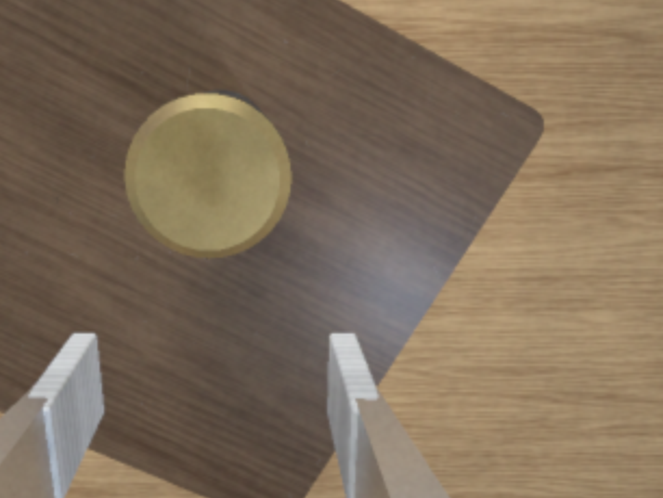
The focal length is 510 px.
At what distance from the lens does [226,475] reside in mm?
348

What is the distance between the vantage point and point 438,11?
0.278m

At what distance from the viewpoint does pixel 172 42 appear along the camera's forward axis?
0.256m

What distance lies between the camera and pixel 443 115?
0.296 m

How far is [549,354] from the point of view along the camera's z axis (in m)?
0.358

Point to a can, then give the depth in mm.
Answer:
(209, 174), 151 mm

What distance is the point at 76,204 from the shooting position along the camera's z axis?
273mm

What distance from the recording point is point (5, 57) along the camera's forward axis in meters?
0.241

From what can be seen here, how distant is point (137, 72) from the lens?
25.7cm
